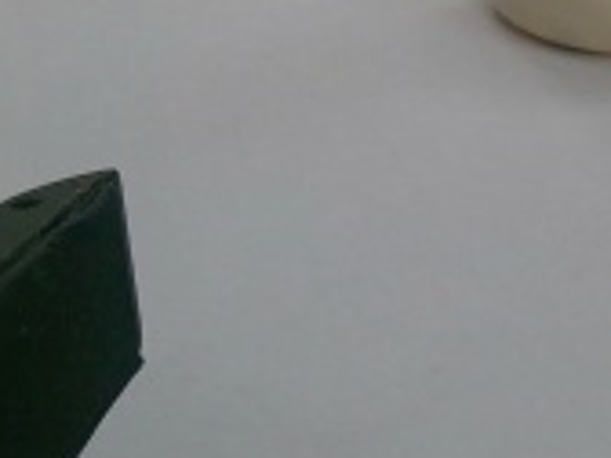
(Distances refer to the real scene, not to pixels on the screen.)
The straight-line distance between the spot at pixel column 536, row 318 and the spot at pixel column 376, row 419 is 53 mm.
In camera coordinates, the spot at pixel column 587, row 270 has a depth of 215 mm.
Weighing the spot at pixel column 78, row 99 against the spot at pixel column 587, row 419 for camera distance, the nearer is the spot at pixel column 587, row 419.
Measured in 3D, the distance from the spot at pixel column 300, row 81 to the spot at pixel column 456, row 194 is 89 mm.
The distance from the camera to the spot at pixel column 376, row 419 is 178 mm.
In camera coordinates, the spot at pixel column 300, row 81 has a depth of 304 mm.
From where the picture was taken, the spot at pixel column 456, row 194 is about 245 mm away.
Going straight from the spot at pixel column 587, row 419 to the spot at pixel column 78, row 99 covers 206 mm.
